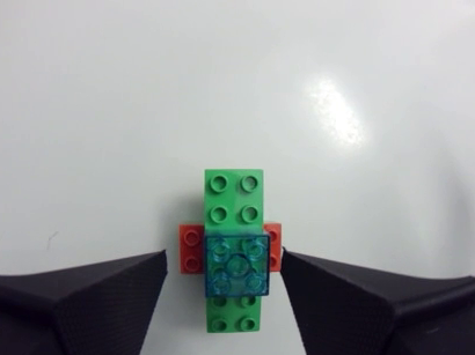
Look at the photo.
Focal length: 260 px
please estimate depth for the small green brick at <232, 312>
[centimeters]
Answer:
The depth is 13.5 centimeters.
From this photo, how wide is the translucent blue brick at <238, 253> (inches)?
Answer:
I'd put it at 1.1 inches.
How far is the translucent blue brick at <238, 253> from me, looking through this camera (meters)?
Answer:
It's about 0.111 meters away.
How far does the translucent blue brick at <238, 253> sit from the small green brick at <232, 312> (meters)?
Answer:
About 0.047 meters, straight-line.
